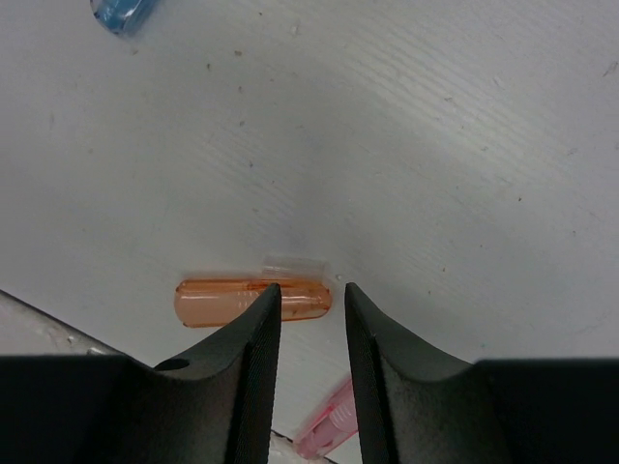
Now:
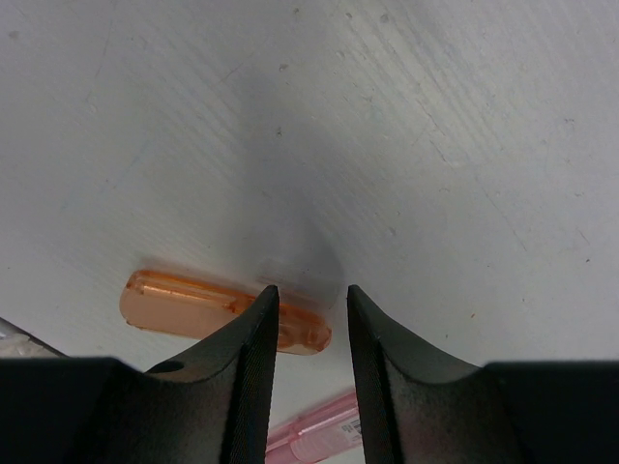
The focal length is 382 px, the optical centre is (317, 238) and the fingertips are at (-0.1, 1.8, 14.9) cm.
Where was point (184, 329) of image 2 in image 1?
[220, 320]
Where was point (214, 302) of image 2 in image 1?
[237, 291]
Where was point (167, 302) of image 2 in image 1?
[205, 299]
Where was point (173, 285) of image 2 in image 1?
[207, 286]
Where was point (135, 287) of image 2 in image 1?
[182, 292]
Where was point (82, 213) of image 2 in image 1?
[142, 251]
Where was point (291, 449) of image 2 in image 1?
[331, 421]
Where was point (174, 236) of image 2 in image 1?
[202, 251]
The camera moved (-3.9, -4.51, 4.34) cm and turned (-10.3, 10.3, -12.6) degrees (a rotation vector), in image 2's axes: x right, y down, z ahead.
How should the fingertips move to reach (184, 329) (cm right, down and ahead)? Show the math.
Match in image 1: (220, 320)
Lens distortion: small
Corrected for the turn = (220, 320) rotated by (10.3, -10.3, 12.6) degrees = (136, 222)
Shift in y = 222 - 329 = -107 px
Pixels from centre = 222 - 238 = -16 px
Depth = (focal length × move down - pixels from centre × move ahead) / shift = (382 × (-4.51) - (-16) × 4.34) / (-107) = (-1722.82 - (-69.44)) / (-107) = -1653.38 / (-107) = 15.5 cm
Right of the camera = (x - centre x) × depth / focal length = (184 - 317) × 15.5 / 382 = -5.4 cm
Down from the camera = (y - centre y) × depth / focal length = (329 - 238) × 15.5 / 382 = 3.7 cm
From the fingertips = (right, down, depth) - fingertips = (-5.4, 3.7, 15.5) - (-0.1, 1.8, 14.9) = (-5.3, 1.9, 0.6) cm
Between the fingers? no
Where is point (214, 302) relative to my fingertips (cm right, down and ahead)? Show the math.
Match in image 1: (237, 291)
Lens distortion: small
Corrected for the turn = (237, 291) rotated by (10.3, -10.3, 12.6) degrees = (160, 196)
Shift in y = 196 - 302 = -106 px
Pixels from centre = 196 - 238 = -42 px
Depth = (focal length × move down - pixels from centre × move ahead) / shift = (382 × (-4.51) - (-42) × 4.34) / (-106) = (-1722.82 - (-182.28)) / (-106) = -1540.54 / (-106) = 14.5 cm
Right of the camera = (x - centre x) × depth / focal length = (214 - 317) × 14.5 / 382 = -3.9 cm
Down from the camera = (y - centre y) × depth / focal length = (302 - 238) × 14.5 / 382 = 2.4 cm
From the fingertips = (right, down, depth) - fingertips = (-3.9, 2.4, 14.5) - (-0.1, 1.8, 14.9) = (-3.8, 0.6, -0.4) cm
Between the fingers? maybe
